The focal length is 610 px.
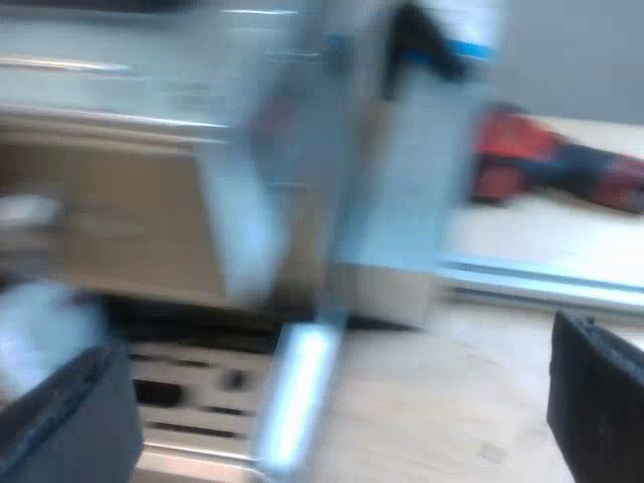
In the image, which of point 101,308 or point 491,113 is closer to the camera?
point 101,308

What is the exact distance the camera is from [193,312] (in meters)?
0.471

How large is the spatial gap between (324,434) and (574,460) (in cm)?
38.6

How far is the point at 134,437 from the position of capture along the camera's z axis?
0.344 feet

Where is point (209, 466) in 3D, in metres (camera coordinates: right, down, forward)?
(-0.077, 0.137, 0.395)

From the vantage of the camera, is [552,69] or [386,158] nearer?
[386,158]

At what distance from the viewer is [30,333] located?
0.383 meters

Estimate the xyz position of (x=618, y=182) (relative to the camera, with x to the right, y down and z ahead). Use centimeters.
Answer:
(26.6, -6.5, 57.5)

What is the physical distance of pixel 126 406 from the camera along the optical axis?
0.101 metres

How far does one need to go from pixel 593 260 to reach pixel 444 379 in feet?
0.617

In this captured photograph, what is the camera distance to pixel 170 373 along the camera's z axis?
1.450 ft

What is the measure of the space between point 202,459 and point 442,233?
0.790ft

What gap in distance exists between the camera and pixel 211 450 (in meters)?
0.404

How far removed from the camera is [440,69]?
0.623m

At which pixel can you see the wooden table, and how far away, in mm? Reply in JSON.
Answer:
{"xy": [463, 403], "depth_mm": 480}

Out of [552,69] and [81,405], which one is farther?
[552,69]

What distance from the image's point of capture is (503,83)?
0.769 metres

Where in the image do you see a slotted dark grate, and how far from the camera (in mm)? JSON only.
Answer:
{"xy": [191, 392], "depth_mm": 431}

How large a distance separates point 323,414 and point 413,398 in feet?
0.234
